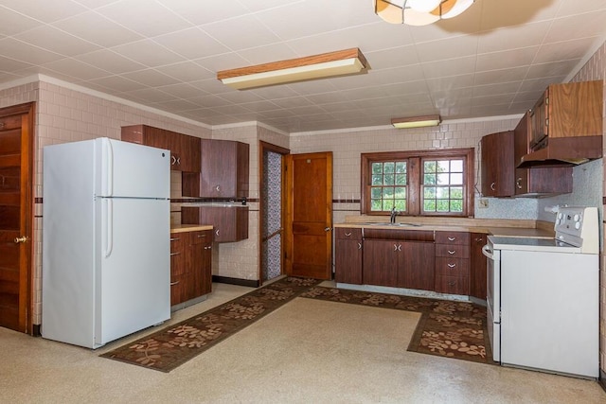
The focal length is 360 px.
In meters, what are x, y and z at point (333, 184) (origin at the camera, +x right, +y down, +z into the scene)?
(0.51, -0.28, 5.98)

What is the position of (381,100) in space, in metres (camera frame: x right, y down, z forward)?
(0.92, -1.19, 4.23)

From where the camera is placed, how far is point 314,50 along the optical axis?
290cm

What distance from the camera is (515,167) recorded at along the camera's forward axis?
13.5 ft

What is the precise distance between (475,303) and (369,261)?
1.38 m

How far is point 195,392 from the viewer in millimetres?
2385

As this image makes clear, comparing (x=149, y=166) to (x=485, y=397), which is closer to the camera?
(x=485, y=397)

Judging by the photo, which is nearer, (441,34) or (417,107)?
(441,34)

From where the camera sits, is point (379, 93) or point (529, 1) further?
point (379, 93)

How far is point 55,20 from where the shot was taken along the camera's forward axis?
2.39 metres

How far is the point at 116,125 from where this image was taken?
4133mm

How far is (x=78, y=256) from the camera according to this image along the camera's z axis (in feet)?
10.2

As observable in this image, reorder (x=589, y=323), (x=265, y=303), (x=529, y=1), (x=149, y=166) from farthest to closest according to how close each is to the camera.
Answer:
(x=265, y=303)
(x=149, y=166)
(x=589, y=323)
(x=529, y=1)

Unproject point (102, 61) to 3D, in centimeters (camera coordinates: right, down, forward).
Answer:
(-169, -119, 305)

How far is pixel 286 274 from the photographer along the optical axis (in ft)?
20.1

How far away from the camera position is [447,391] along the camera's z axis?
2.41 m

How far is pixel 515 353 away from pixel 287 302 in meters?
2.52

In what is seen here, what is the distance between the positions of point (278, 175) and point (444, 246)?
289 centimetres

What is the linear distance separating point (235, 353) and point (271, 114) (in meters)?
3.10

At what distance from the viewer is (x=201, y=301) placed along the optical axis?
4477 millimetres

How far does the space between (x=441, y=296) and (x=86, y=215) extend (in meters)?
4.11

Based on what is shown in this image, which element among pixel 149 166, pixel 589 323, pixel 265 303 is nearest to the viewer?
pixel 589 323

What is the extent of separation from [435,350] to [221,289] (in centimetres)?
307
